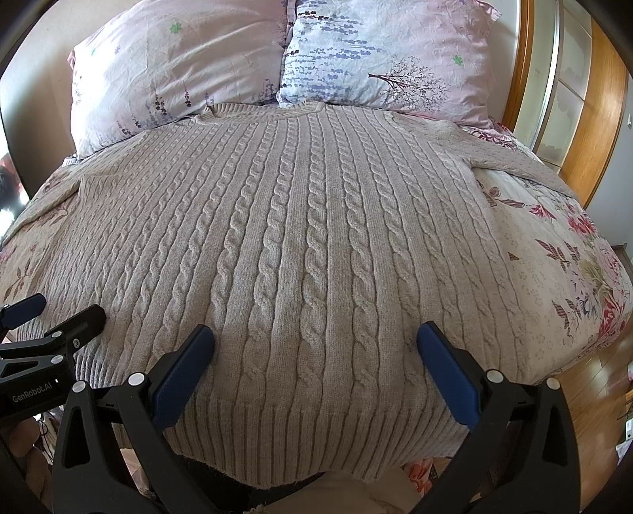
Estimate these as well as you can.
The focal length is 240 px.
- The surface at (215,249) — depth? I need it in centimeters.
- About 14.7 centimeters
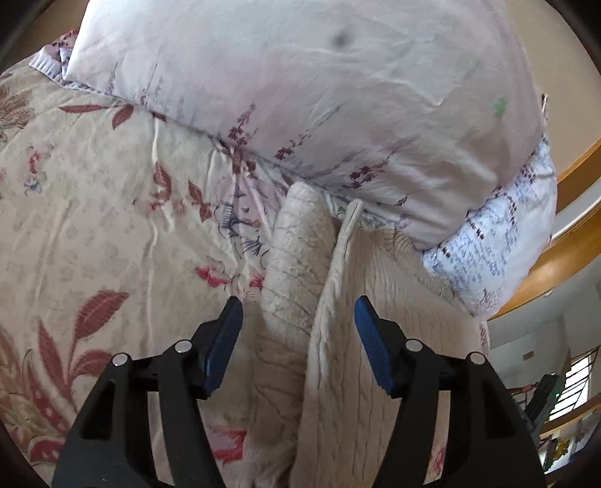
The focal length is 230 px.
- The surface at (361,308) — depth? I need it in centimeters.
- About 10.7 centimeters
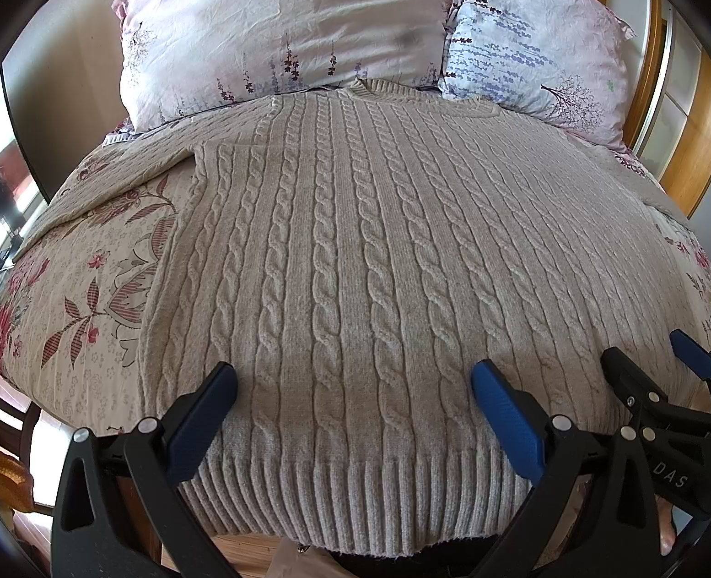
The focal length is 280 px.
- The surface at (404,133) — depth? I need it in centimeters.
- About 24.1 centimeters
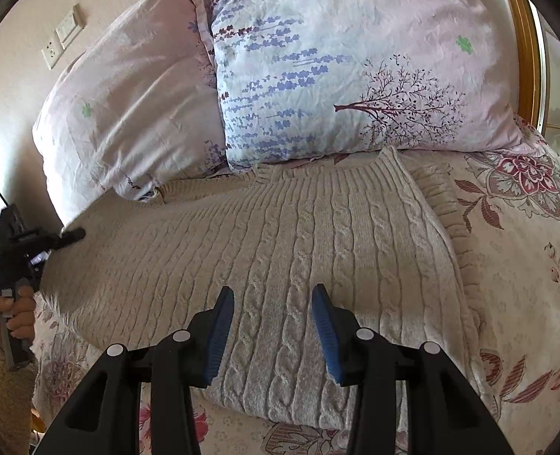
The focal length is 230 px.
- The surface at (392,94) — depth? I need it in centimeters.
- About 18.3 centimeters
